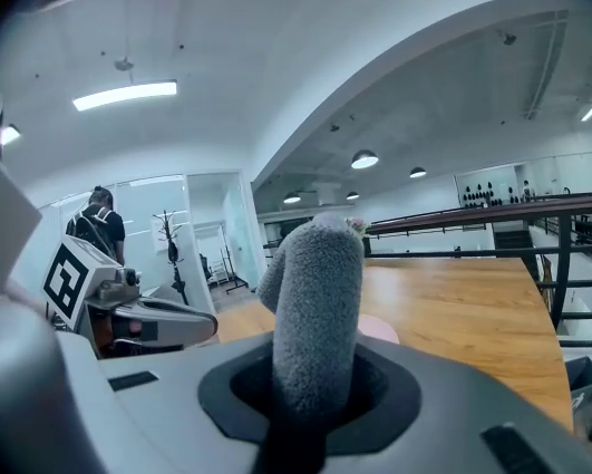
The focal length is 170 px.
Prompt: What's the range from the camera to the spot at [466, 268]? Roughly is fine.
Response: 0.5m

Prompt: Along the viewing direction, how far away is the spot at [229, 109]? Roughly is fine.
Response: 2.6m

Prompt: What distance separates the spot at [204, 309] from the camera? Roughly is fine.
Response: 2.5m

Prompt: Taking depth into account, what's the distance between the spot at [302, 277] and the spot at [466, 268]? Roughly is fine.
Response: 0.9m

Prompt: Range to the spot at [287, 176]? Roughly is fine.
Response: 5.3m

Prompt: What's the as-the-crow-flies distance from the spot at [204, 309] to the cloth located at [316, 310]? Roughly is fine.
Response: 3.0m

